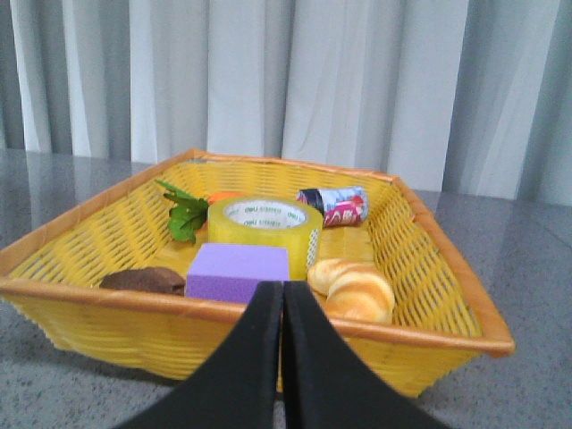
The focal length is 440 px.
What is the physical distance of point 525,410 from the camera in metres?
0.282

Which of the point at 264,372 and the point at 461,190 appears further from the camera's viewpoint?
the point at 461,190

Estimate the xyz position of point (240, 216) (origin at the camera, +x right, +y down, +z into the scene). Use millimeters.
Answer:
(-43, 13, 451)

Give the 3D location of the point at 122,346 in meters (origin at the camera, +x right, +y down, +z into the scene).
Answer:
(-0.089, 0.079, 0.246)

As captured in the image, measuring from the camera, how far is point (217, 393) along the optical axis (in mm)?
65

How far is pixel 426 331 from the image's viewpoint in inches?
8.53

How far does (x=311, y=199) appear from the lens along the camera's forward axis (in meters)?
0.504

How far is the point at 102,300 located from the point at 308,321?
0.509 ft

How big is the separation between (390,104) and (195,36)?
0.336m

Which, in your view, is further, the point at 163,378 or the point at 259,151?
the point at 259,151

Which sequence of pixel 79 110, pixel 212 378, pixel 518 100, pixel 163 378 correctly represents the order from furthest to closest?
1. pixel 79 110
2. pixel 518 100
3. pixel 163 378
4. pixel 212 378

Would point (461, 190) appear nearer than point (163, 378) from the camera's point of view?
No

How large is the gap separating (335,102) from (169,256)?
40.8 centimetres

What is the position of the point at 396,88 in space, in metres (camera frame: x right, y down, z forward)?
(0.181, -0.186, 0.708)

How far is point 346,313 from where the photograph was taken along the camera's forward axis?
0.972 ft

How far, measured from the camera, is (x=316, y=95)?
0.702m

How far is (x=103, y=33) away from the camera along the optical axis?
72.7 cm

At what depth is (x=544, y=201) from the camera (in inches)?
29.84

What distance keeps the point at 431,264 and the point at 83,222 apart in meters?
0.265

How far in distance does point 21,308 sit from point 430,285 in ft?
0.857

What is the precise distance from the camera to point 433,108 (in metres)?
0.700

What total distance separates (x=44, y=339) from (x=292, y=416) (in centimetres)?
28.4

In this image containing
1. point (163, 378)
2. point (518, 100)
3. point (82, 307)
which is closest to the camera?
point (82, 307)
